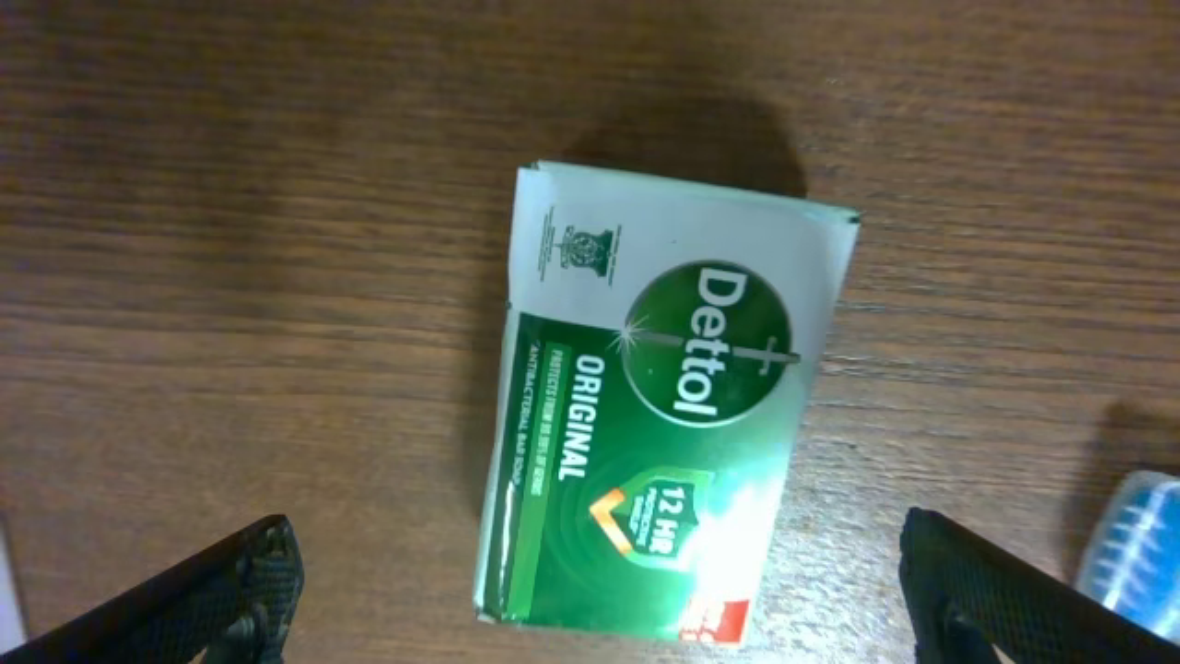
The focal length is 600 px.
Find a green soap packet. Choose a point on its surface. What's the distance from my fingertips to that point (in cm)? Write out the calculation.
Where the fingertips would meet: pixel (583, 549), depth ~ 9.5 cm
Green soap packet: pixel (677, 275), depth ~ 9.7 cm
Forward = object depth - fingertip depth = 9.7 - 9.5 = 0.2 cm
Right of the fingertips ~ 1.5 cm
Down from the fingertips ~ -4.4 cm
Distance = sqrt(forward**2 + right**2 + down**2) = sqrt(0.2**2 + 1.5**2 + (-4.4)**2) = 4.7 cm
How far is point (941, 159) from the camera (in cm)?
11.8
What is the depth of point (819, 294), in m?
0.098
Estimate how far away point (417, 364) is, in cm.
13.2
